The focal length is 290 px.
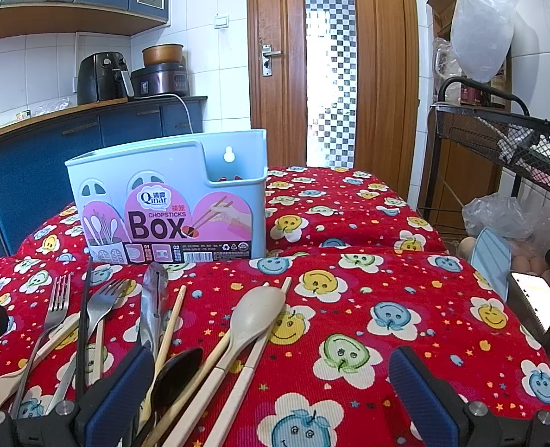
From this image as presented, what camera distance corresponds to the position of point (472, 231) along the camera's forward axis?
420 mm

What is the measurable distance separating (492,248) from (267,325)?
14.77 inches

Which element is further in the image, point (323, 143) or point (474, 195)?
point (323, 143)

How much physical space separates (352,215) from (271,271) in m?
0.144

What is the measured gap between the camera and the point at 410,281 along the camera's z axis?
0.207m

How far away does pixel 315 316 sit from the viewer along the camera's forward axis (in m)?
0.175

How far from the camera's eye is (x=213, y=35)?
4.323ft

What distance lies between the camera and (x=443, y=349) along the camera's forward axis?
139 mm

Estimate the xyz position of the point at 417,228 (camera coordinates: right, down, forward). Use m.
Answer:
(0.167, 0.001, 0.304)

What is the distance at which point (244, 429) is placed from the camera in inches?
4.05

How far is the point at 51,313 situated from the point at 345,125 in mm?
1443

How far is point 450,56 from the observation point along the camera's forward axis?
87.0 centimetres

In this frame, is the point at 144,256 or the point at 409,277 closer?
the point at 409,277

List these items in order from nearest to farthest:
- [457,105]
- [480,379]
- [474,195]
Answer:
[480,379]
[457,105]
[474,195]

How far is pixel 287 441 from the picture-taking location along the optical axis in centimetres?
9.6

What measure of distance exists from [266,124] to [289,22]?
588 mm

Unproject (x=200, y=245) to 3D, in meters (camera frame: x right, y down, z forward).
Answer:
(-0.064, 0.018, 0.241)

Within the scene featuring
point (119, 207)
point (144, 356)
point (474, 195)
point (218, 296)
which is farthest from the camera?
point (474, 195)

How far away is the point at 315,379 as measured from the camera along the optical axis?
128 mm

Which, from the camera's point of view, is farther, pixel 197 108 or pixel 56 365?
pixel 197 108

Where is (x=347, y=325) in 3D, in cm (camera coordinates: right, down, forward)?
(4.6, 6.3, 16.6)

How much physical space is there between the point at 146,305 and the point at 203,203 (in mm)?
94

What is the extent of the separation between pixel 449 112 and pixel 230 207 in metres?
0.427
